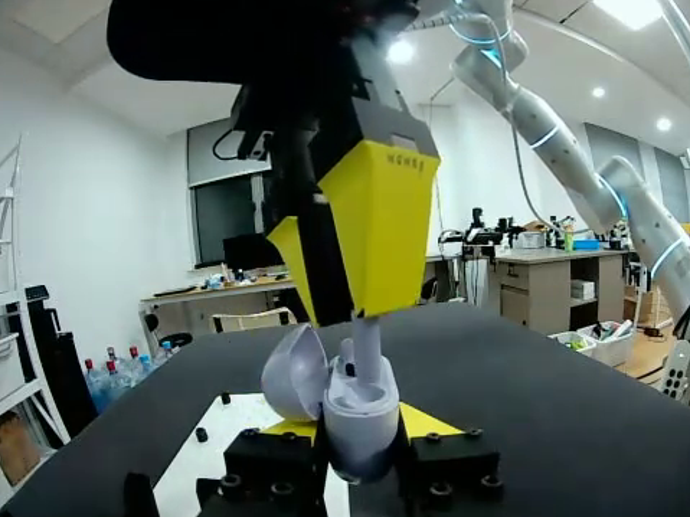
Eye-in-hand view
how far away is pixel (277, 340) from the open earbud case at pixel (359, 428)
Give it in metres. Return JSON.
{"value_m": 0.529}
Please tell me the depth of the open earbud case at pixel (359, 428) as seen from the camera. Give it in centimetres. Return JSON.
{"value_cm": 8.0}
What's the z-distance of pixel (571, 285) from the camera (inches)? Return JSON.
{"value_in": 66.1}
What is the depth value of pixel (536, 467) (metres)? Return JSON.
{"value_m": 0.148}
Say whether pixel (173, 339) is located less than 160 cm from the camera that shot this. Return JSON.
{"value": false}
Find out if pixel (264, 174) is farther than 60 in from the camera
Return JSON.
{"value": true}
